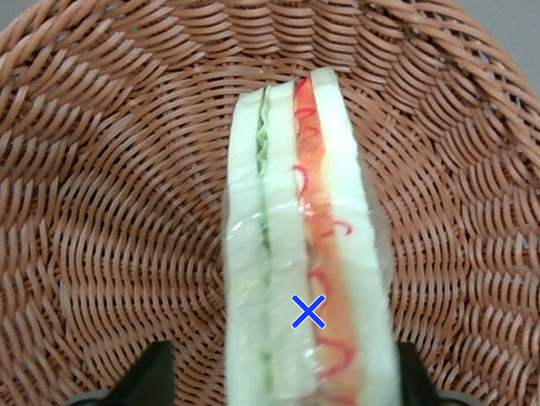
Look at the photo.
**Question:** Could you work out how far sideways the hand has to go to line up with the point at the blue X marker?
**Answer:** Right by 0.9cm.

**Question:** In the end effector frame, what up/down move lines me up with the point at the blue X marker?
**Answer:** Up by 2.8cm.

